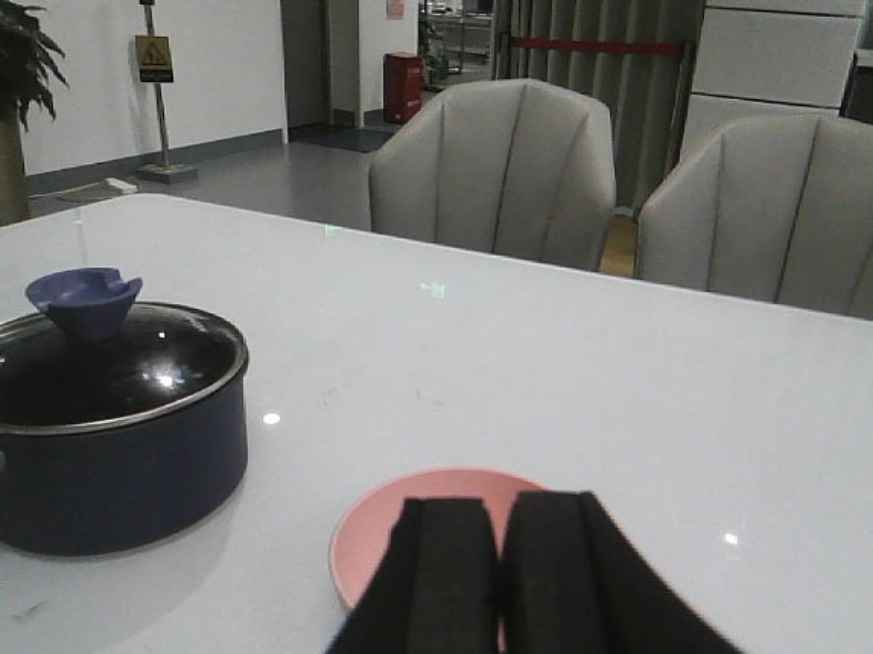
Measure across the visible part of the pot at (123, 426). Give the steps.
True size ~ 15.9 cm
Edge pixels: (123, 283), (123, 548)
Apparent size = 548 - 283 = 265 px
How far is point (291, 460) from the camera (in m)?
0.529
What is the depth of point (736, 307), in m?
0.862
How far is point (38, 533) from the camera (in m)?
0.419
